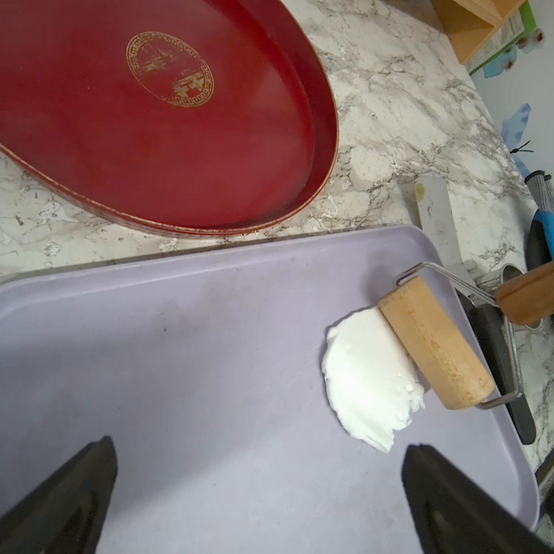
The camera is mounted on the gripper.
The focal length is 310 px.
What's the fingertip-to-target distance if the target is the dough at (x=375, y=391)?
Options: 320 millimetres | 177 millimetres
177 millimetres
With 200 millimetres more along my pointing direction, would I still be short of the purple tray at (x=169, y=352)?
Options: Yes | No
No
For the TCP to reach the red tray at (x=163, y=106), what translation is needed in the TCP frame?
Options: right 73 millimetres / up 93 millimetres / forward 209 millimetres | right 73 millimetres / down 93 millimetres / forward 209 millimetres | left 73 millimetres / up 93 millimetres / forward 209 millimetres | left 73 millimetres / down 93 millimetres / forward 209 millimetres
left 73 millimetres / up 93 millimetres / forward 209 millimetres
Right or left: which way to slide the gripper toward the purple tray at (x=169, y=352)?
Options: left | right
left
